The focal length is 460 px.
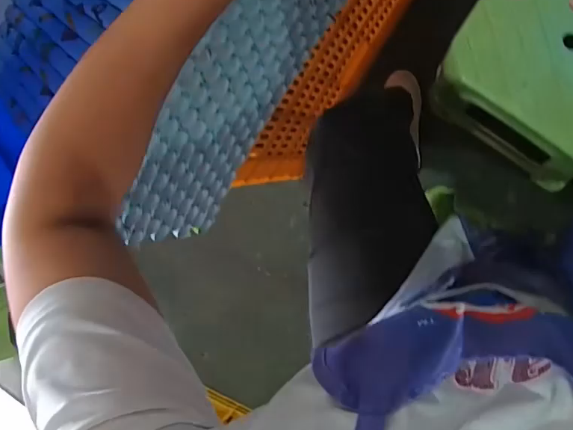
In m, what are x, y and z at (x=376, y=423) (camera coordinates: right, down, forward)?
(0.045, 0.111, 0.224)

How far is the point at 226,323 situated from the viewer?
1411 millimetres

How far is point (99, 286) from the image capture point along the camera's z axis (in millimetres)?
251

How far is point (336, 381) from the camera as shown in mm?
263

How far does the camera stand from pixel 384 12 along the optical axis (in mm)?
978

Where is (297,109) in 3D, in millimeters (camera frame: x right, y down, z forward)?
(18, -213, 916)

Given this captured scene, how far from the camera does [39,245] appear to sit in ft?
0.89

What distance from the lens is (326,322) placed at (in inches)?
22.26

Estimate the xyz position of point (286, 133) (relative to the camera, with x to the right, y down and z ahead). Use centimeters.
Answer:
(-0.1, -17.0, 95.4)

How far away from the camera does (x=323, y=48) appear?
834 millimetres

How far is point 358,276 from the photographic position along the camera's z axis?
531mm

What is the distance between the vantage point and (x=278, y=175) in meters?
1.08
